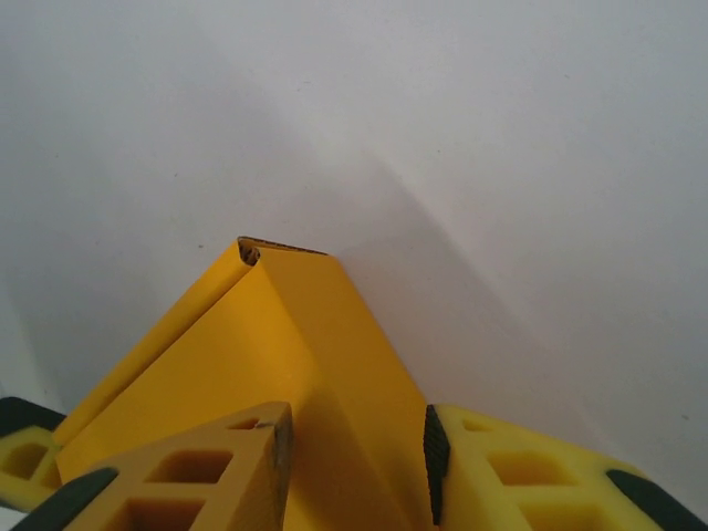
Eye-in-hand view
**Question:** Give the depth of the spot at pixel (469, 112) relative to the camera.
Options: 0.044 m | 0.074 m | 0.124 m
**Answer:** 0.124 m

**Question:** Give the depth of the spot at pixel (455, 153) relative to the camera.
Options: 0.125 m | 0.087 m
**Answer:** 0.125 m

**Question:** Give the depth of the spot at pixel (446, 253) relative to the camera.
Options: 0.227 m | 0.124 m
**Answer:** 0.124 m

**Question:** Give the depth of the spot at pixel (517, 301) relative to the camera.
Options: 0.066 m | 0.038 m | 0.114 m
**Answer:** 0.114 m

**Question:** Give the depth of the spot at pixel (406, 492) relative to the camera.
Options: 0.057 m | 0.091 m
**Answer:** 0.091 m

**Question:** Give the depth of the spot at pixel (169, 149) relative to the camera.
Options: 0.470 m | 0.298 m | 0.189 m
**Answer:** 0.189 m

